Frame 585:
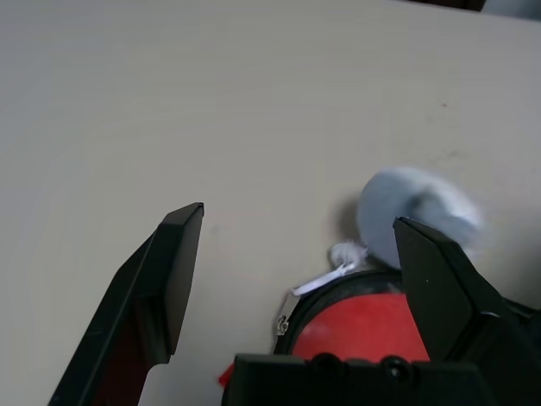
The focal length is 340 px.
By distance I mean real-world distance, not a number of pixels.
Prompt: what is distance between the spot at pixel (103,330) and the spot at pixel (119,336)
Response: 0.004 m

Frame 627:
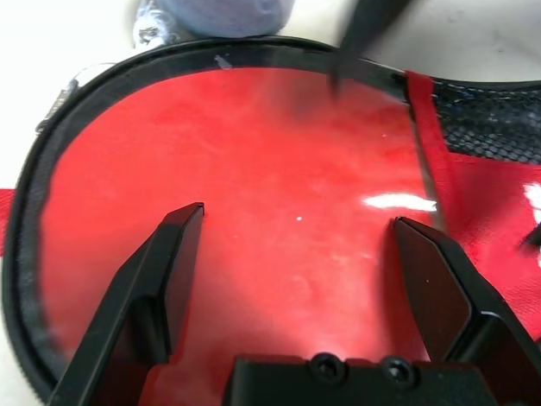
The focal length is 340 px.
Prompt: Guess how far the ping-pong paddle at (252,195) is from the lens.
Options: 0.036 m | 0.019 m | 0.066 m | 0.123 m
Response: 0.123 m

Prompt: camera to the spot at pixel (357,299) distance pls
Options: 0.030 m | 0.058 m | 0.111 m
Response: 0.111 m

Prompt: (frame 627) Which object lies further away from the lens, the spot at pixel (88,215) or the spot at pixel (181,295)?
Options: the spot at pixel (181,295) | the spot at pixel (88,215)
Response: the spot at pixel (88,215)

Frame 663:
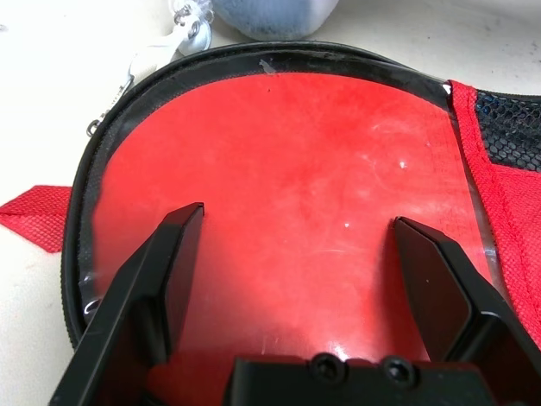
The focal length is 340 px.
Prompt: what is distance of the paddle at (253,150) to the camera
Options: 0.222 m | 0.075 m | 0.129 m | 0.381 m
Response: 0.129 m

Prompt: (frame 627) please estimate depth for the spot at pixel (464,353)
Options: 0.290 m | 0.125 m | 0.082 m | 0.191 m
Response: 0.082 m

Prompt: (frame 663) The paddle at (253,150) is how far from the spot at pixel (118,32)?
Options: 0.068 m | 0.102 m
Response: 0.102 m

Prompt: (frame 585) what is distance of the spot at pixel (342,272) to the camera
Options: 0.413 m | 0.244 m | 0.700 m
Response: 0.244 m

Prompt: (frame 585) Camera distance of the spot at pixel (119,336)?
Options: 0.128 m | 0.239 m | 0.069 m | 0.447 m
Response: 0.069 m

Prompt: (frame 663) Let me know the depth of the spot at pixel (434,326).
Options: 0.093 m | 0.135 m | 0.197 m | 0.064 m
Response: 0.093 m

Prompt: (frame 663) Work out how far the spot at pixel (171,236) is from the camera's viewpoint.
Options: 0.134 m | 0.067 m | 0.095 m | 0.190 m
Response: 0.095 m

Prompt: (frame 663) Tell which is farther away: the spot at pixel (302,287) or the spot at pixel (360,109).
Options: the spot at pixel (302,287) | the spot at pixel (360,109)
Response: the spot at pixel (360,109)

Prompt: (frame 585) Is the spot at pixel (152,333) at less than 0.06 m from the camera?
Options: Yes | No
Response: No

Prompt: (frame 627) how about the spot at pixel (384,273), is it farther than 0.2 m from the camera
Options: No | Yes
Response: No

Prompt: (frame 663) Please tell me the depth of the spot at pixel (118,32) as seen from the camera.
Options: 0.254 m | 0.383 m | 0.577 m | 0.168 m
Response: 0.168 m

